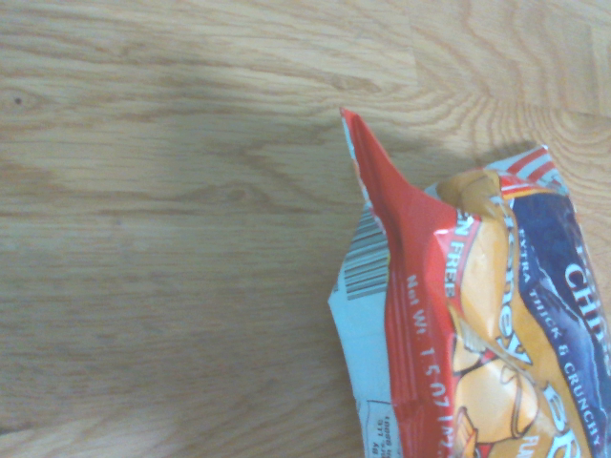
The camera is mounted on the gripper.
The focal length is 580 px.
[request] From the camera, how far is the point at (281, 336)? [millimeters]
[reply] 192 mm
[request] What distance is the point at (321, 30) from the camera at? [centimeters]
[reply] 22.2 cm
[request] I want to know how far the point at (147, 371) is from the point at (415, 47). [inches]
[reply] 6.8 in
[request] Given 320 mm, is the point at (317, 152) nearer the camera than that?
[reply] yes
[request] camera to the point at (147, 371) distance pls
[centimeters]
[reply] 16.6 cm
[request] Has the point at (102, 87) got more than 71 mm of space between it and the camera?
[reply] yes
